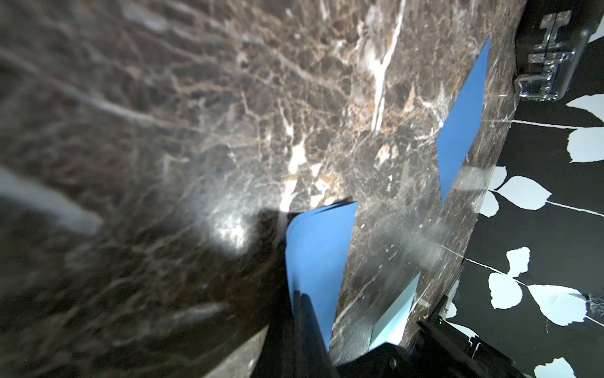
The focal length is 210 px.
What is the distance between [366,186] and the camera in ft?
0.39

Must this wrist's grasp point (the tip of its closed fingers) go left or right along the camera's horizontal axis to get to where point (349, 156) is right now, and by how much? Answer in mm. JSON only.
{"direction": "right", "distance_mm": 25}

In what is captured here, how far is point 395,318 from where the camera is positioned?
0.25m

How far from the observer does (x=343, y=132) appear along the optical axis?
9.3cm

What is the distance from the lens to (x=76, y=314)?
0.05 meters

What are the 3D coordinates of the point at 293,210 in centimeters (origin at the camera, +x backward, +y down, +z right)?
(-8.5, 1.0, -0.1)

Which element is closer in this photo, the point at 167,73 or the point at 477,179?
the point at 167,73

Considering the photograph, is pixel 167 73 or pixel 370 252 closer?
pixel 167 73

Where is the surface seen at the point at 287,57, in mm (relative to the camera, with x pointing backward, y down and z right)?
(-65, -36, -3)

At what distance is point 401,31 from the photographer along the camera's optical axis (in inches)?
4.02

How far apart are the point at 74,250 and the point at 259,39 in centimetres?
6.4

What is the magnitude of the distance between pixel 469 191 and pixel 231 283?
442 mm

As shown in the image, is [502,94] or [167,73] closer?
[167,73]

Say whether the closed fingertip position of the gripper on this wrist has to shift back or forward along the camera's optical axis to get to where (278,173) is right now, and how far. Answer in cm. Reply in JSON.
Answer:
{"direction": "back", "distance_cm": 2.0}

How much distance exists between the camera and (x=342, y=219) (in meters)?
0.11

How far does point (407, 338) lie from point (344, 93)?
41.1 centimetres

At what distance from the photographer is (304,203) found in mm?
88

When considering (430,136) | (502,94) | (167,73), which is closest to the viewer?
(167,73)

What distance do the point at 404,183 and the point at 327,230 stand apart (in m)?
0.09

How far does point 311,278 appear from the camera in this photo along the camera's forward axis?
10.5cm

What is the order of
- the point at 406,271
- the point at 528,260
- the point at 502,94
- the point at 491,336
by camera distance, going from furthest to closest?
the point at 491,336, the point at 528,260, the point at 502,94, the point at 406,271

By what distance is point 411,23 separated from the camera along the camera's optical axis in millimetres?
106

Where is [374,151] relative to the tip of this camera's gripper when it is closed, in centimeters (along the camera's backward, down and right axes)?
(-2.0, -6.7, 4.2)

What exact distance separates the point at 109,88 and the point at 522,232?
2.803 feet

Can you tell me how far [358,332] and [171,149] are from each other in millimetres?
196

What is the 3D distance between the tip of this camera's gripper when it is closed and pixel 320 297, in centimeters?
2.7

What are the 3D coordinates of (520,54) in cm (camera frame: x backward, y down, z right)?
(-30.0, -17.2, 31.9)
